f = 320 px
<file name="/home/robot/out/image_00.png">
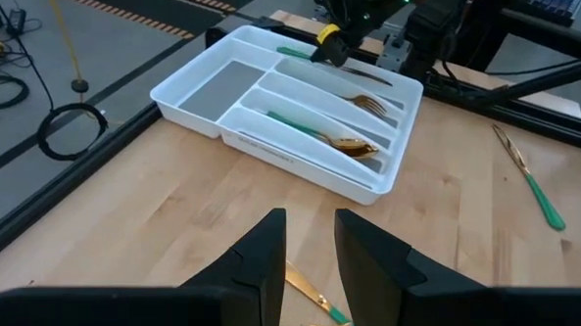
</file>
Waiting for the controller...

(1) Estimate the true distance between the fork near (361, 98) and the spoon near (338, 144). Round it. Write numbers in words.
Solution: Five inches.
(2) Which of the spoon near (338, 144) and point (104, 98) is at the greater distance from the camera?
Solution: Point (104, 98).
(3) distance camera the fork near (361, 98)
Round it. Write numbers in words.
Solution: Twenty-three inches.
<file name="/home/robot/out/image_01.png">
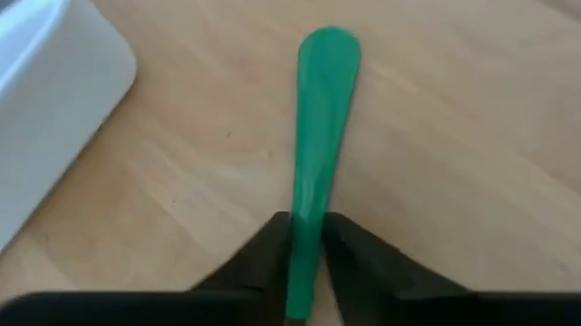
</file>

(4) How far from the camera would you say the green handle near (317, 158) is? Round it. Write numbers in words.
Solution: Four inches.
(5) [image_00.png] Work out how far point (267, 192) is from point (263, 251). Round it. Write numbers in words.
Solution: Fifteen inches.
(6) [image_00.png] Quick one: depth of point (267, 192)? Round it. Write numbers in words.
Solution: Eighteen inches.
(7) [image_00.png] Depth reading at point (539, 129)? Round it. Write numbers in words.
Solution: Twenty-four inches.
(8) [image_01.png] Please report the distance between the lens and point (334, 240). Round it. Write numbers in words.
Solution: Three inches.
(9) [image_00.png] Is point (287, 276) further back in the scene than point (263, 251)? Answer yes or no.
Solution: Yes.
